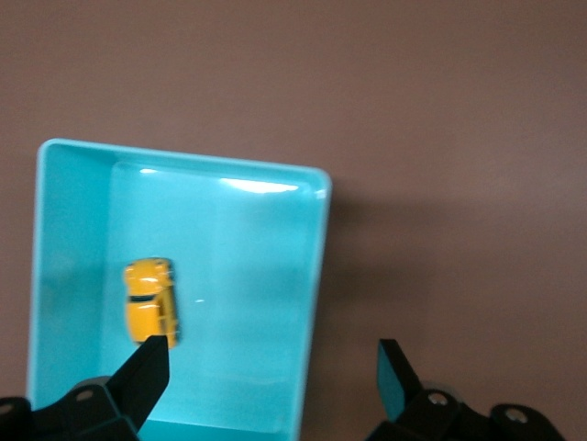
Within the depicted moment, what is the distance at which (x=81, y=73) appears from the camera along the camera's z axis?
1.262ft

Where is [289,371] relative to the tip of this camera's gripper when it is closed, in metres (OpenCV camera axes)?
(0.002, 0.110, 0.252)

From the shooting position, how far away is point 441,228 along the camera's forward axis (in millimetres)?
403

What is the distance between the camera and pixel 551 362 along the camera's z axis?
0.419 meters

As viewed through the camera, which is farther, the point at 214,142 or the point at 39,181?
the point at 214,142

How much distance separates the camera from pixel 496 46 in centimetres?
38.6

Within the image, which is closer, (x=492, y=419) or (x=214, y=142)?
(x=492, y=419)

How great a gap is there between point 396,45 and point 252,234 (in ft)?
0.857

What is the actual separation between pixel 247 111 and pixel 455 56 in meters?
0.236

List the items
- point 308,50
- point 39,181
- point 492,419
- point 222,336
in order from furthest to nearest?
point 222,336
point 308,50
point 39,181
point 492,419

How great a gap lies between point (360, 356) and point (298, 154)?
9.57 inches

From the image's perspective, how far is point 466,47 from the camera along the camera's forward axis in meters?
0.386

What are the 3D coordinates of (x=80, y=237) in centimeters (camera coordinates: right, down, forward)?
(-22.3, 1.3, 36.3)

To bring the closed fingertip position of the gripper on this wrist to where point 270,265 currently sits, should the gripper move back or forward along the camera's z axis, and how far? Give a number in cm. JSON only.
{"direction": "forward", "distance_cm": 24.2}

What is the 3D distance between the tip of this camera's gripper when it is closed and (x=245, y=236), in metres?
0.248

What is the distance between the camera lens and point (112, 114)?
38.9 cm

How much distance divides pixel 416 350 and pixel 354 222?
0.169m

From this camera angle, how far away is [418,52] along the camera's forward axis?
386 millimetres

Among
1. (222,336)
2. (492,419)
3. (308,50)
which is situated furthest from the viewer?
(222,336)

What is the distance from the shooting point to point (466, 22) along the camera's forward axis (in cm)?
38.4

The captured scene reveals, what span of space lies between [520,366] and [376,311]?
0.187 metres

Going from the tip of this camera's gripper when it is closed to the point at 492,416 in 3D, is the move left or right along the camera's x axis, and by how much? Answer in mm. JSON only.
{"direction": "right", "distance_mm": 65}

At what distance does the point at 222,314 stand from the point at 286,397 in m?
0.125

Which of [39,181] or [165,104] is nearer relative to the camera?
[39,181]

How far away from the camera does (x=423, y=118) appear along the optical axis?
392 mm

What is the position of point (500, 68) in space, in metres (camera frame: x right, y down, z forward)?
(0.225, -0.172, 0.388)

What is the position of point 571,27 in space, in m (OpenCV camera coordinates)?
(0.300, -0.214, 0.385)
